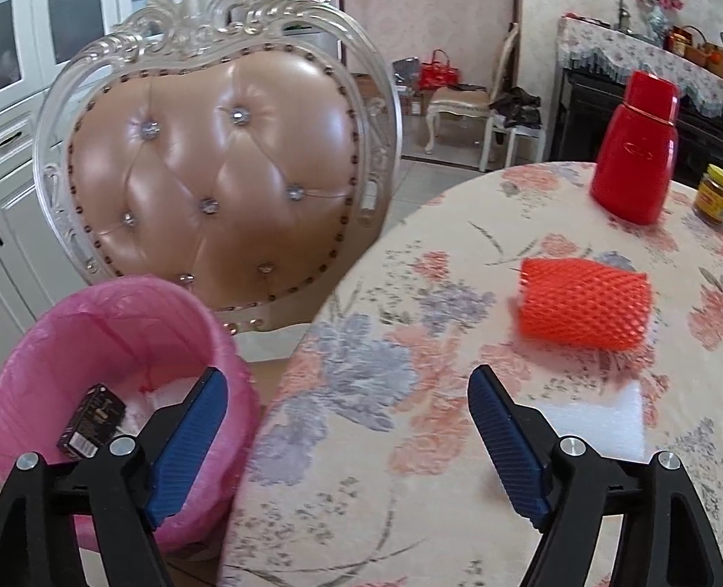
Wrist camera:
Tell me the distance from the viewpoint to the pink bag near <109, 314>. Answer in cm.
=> 29.8
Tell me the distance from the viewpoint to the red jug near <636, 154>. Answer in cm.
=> 39.7
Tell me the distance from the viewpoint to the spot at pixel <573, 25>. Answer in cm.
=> 141.3
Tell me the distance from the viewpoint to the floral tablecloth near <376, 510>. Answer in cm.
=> 19.4
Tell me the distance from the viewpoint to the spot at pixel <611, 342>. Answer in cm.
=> 25.6
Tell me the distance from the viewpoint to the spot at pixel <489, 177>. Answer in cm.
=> 53.8
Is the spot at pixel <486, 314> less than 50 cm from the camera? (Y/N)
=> Y
